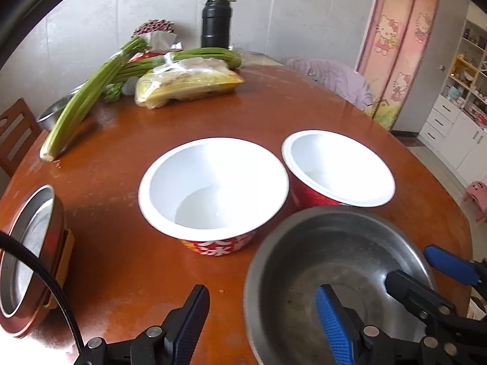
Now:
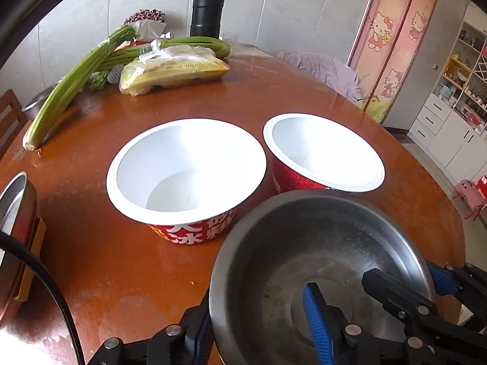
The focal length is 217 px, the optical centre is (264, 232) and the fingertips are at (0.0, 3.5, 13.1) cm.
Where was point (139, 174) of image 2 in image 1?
[166, 190]
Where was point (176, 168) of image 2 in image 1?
[201, 184]
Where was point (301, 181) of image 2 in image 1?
[318, 197]
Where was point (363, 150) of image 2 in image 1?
[374, 164]
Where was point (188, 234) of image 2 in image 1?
[218, 247]
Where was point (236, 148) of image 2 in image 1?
[257, 166]
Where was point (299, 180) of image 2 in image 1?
[316, 196]
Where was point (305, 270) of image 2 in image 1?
[323, 277]
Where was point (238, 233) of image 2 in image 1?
[266, 247]
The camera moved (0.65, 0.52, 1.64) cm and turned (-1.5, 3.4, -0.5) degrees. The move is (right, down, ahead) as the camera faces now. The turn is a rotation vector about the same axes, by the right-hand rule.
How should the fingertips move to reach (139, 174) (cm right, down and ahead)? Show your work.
Match in image 1: (166, 190)
Lens distortion: too large to triangulate
Depth by eye ≈ 14.0 cm
Right of the camera ≈ -9.5 cm
Down from the camera ≈ -4.4 cm
From the fingertips = (right, down, depth) - fingertips = (-9.5, -4.4, 14.0) - (0.0, 3.5, 13.1) = (-9.5, -7.9, 0.9) cm
Is that point where the fingertips would close? no
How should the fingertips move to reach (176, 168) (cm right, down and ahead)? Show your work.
Match in image 1: (201, 184)
Lens distortion: too large to triangulate
Depth by eye ≈ 17.4 cm
Right of the camera ≈ -7.8 cm
Down from the camera ≈ -5.7 cm
From the fingertips = (right, down, depth) - fingertips = (-7.8, -5.7, 17.4) - (0.0, 3.5, 13.1) = (-7.8, -9.2, 4.3) cm
Is that point where the fingertips would close? no
